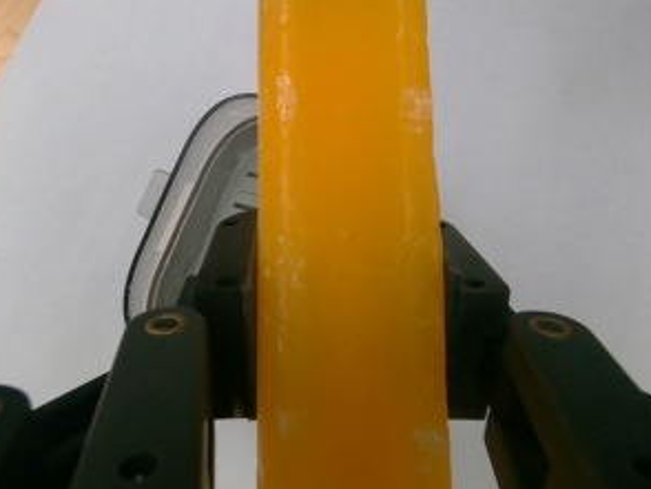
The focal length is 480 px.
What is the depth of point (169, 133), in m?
0.266
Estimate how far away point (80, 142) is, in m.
0.271
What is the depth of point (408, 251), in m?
0.084
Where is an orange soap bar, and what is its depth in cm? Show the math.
Position in the image: (348, 282)
Edges: (259, 265), (440, 261)
Apparent size = √((440 - 259)² + (265 - 261)²) = 181 px
Actual size ≈ 3.2 cm
Distance = focal length × actual size / apparent size = 480 × 3.2 / 181 = 8.5 cm
